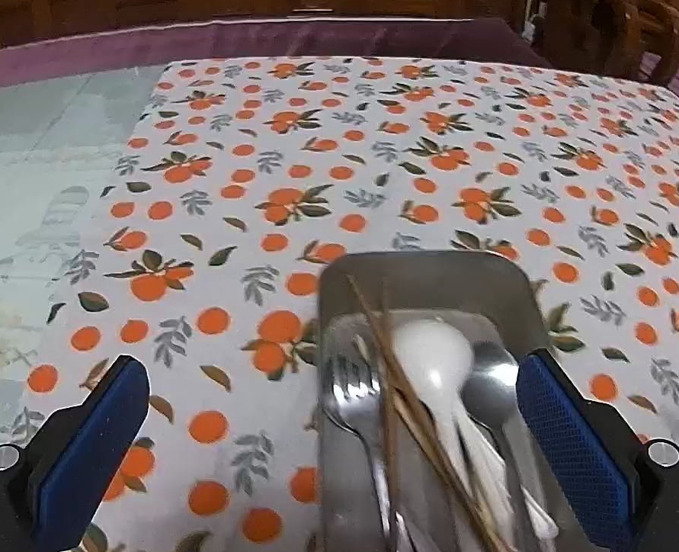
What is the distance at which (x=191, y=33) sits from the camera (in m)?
0.99

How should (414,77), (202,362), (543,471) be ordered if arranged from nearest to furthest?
(543,471), (202,362), (414,77)

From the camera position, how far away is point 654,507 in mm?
58

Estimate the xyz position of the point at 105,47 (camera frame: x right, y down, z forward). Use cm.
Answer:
(-58.2, -55.0, 95.2)

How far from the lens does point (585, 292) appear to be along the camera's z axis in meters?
0.32

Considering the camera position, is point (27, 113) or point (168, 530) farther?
point (27, 113)

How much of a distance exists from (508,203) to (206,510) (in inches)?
13.15

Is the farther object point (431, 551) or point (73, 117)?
point (73, 117)

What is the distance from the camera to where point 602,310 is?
308mm

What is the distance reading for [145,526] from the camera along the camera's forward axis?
0.663ft

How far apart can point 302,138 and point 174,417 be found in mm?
301

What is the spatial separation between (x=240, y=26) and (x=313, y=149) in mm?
782

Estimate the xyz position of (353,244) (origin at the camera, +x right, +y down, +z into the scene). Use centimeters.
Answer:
(1.1, -2.3, 34.9)

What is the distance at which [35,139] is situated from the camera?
45.9cm

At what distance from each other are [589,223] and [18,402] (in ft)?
1.53

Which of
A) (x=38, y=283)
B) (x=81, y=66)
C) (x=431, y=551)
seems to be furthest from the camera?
(x=81, y=66)

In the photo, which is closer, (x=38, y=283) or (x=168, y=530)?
(x=168, y=530)

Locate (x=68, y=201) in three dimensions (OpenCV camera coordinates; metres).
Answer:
(-0.252, -0.064, 0.380)

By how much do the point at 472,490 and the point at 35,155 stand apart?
52.3 centimetres

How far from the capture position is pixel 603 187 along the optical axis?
415 millimetres

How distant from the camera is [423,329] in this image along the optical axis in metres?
0.26

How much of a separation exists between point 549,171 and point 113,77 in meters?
0.58

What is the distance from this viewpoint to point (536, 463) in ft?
0.76
